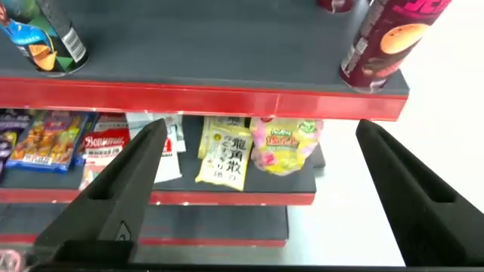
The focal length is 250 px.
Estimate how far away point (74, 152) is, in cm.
68.7
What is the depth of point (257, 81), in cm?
32.2
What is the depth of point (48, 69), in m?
0.297
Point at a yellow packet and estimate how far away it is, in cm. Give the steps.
Location: (225, 159)
Opposite edges: (207, 151), (248, 160)
Apparent span = √((248 - 207)² + (160 - 151)²) = 42 px
Physical span ≈ 11.8 cm
Distance = focal length × physical span / apparent span = 250 × 11.8 / 42 = 70.2 cm
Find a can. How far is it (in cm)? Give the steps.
Location: (398, 20)
Opposite edges: (366, 16), (410, 50)
Apparent span = √((410 - 366)² + (50 - 16)²) = 56 px
Physical span ≈ 5.9 cm
Distance = focal length × physical span / apparent span = 250 × 5.9 / 56 = 26.3 cm
